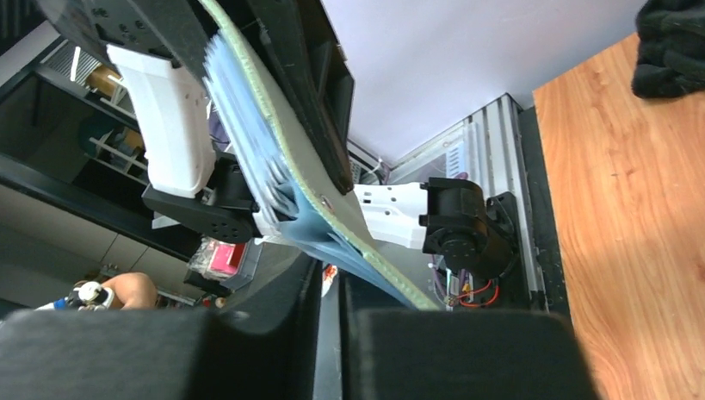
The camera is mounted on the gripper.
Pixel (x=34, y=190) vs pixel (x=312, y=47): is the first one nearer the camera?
no
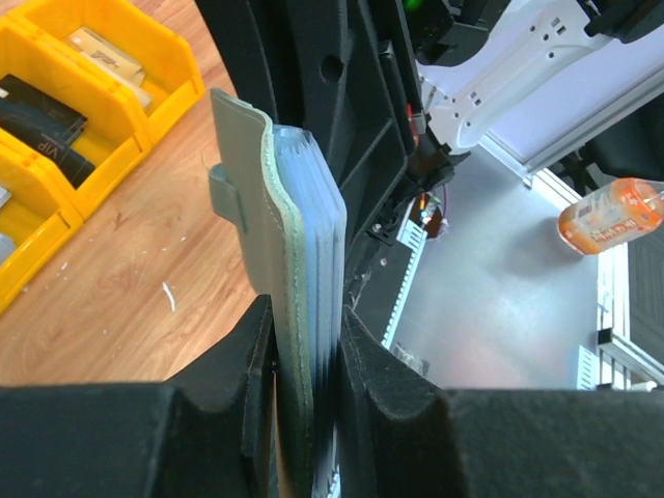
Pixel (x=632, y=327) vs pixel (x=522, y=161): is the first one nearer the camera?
no
